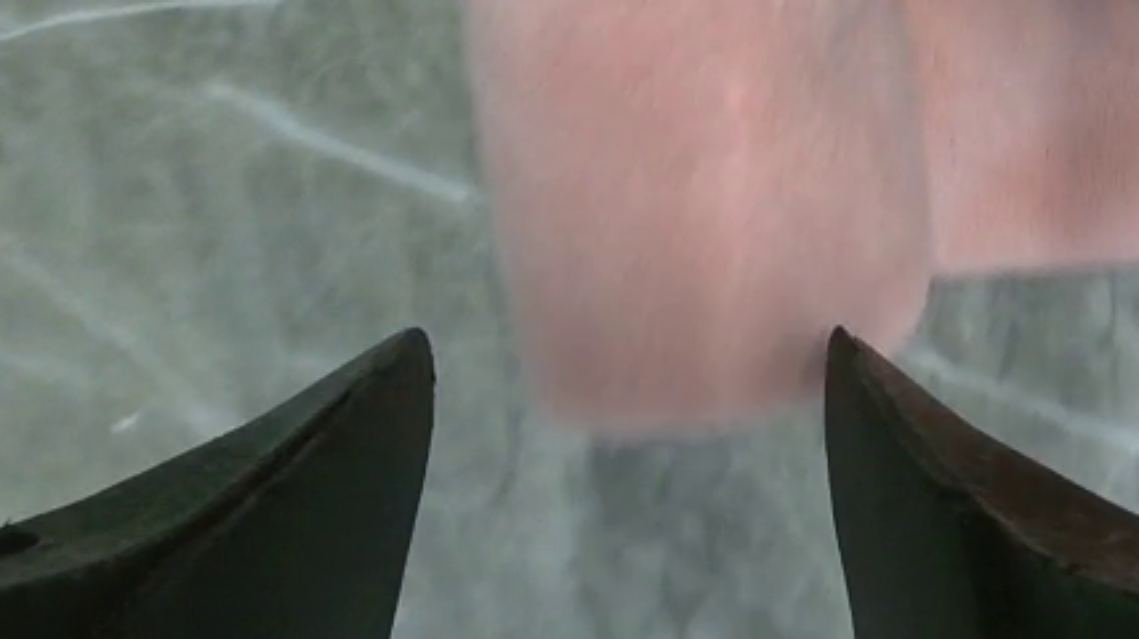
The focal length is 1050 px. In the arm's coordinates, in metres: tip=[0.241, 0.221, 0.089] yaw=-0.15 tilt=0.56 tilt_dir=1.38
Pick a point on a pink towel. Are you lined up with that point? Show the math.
Pink towel: at (701, 67)
Going straight down, the gripper lands at: (625, 307)
Gap right in the picture ≈ 0.011 m
Gap up in the picture ≈ 0.038 m
Picture right, in the arm's axes = (cos(yaw), sin(yaw)) = (cos(-0.15), sin(-0.15)) = (0.989, -0.149)
Picture up, in the arm's axes = (-sin(yaw), cos(yaw)) = (0.149, 0.989)
Move = gap right × picture right + gap up × picture up = 0.011 × (0.989, -0.149) + 0.038 × (0.149, 0.989) = (0.017, 0.036) m
Target = tip + move = (0.241, 0.221) + (0.017, 0.036) = (0.258, 0.257) m
Length of the move = √(0.017² + 0.036²) = 0.040 m
Lined up (within 0.02 m)? 0.040 ≥ 0.02, so no
